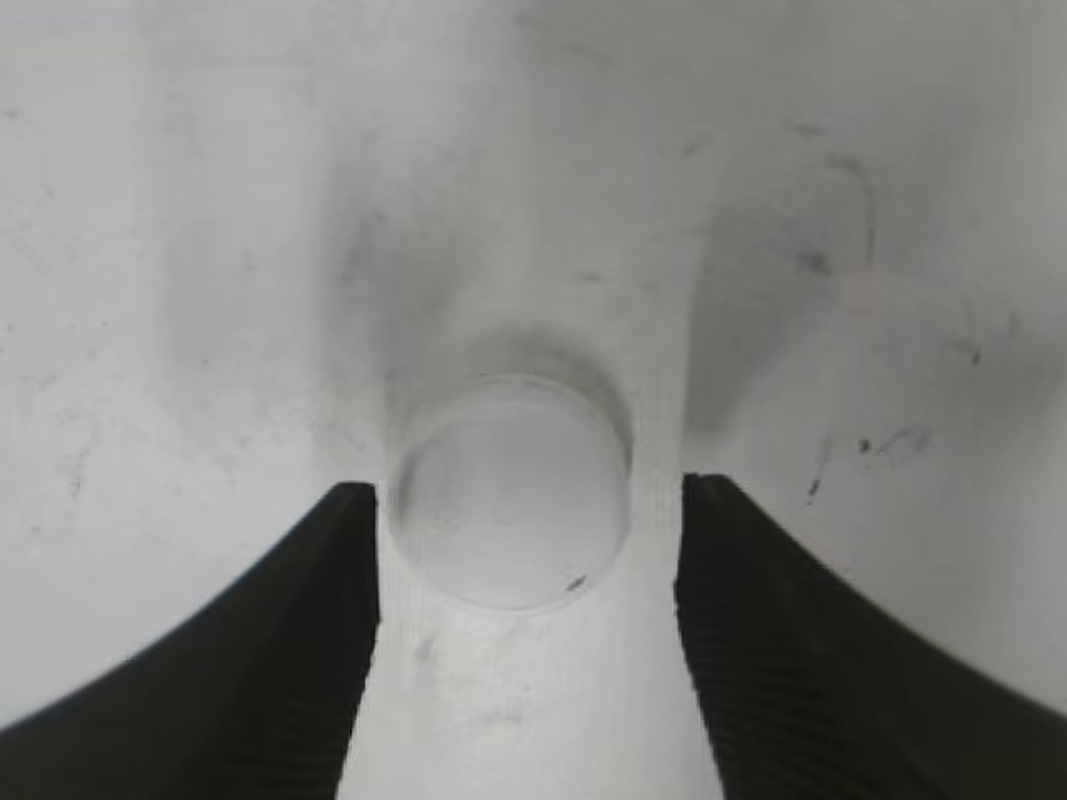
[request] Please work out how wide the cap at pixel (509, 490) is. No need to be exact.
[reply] 4 cm
